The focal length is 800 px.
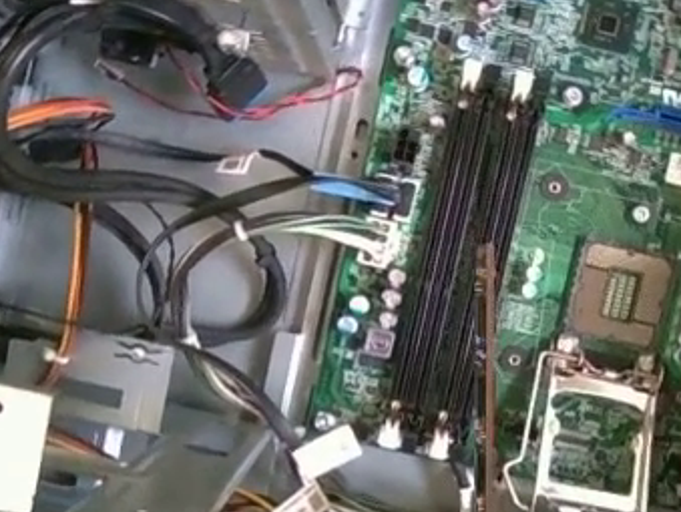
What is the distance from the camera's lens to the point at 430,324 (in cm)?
32.9

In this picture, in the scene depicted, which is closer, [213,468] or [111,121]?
[213,468]

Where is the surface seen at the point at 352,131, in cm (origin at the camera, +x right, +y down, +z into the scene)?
(0.6, -5.3, 34.6)

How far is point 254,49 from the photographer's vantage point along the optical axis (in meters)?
0.307

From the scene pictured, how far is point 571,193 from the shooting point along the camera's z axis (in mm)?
331

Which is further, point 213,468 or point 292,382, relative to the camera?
point 292,382

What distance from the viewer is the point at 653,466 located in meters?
0.327

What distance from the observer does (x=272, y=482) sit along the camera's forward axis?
1.070 ft

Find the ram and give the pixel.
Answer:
(489, 400)

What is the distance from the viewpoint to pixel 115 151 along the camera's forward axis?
0.350 m

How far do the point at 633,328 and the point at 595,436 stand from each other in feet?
0.164

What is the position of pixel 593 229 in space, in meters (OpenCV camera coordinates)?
(0.108, -0.011, 0.330)

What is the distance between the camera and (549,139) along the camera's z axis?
1.086ft

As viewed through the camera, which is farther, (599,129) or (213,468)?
(599,129)

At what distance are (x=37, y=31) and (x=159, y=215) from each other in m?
0.116

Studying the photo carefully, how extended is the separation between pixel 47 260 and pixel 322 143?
0.130m

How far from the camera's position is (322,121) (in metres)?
0.349

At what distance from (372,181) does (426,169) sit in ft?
0.080
